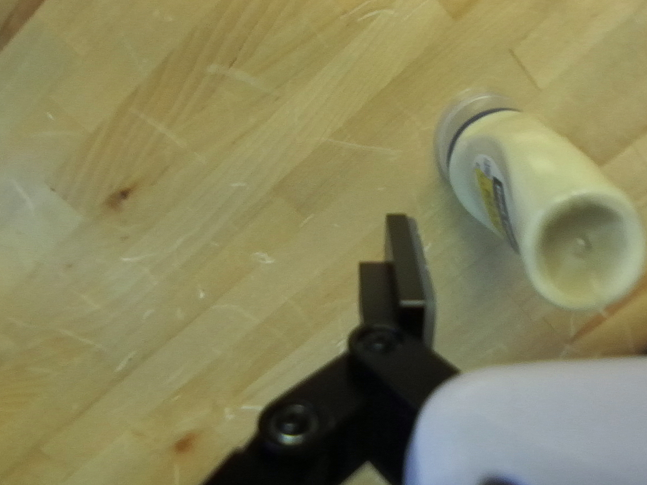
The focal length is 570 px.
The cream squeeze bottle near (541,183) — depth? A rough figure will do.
The camera is separated from the cream squeeze bottle near (541,183) by 7 inches.
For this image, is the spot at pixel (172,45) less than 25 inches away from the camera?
Yes
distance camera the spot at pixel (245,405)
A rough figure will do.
The distance between the lens and the spot at pixel (245,405) is 15 inches.
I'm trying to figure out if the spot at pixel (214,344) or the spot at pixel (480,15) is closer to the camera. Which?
Of the spot at pixel (214,344) and the spot at pixel (480,15), the lower depth value goes to the spot at pixel (480,15).
